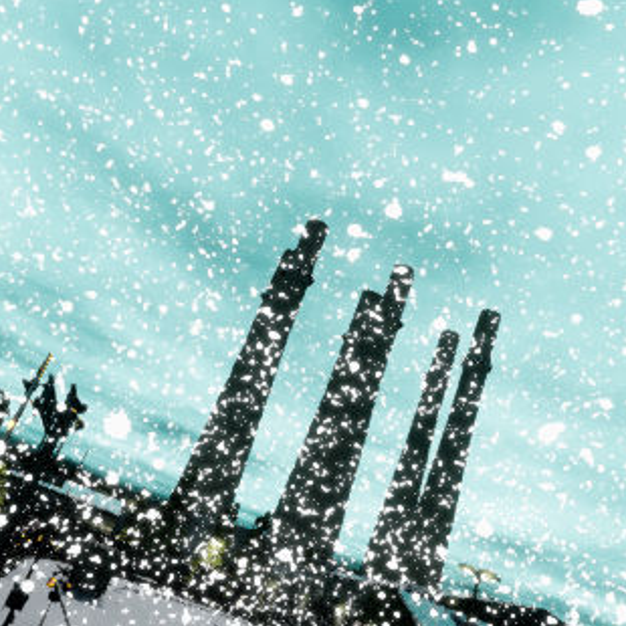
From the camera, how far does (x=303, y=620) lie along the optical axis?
54621 millimetres

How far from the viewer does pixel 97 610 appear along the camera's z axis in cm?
4069

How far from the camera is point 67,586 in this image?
94.2 ft

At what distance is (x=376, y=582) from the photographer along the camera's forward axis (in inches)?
1927

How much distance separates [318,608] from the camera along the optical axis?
5308 cm

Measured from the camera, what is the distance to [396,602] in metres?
42.2

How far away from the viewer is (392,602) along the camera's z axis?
42192 mm

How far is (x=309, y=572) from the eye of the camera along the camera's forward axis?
2304 inches

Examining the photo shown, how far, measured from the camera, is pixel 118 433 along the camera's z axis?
4072 millimetres
